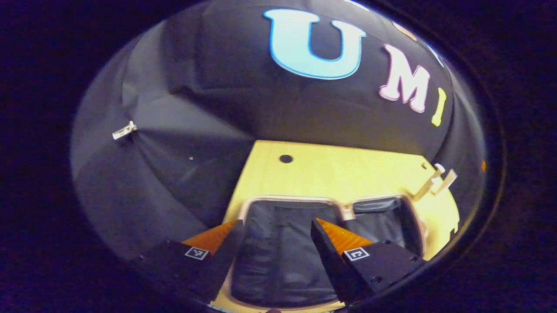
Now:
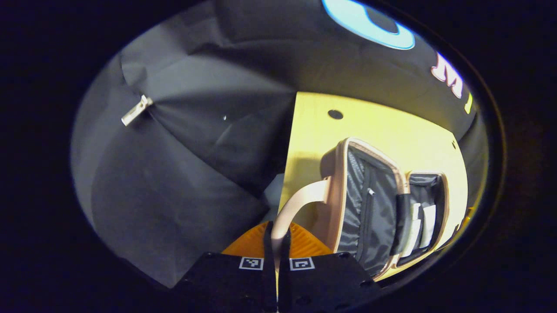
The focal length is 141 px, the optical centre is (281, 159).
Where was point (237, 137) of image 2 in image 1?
[201, 180]
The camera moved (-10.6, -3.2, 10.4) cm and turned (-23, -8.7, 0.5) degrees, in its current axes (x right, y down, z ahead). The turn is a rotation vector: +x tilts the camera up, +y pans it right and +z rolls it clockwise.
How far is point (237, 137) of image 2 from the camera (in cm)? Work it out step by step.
In image 1: (201, 180)
Lens distortion: too large to triangulate
Estimated depth ≈ 47.0 cm
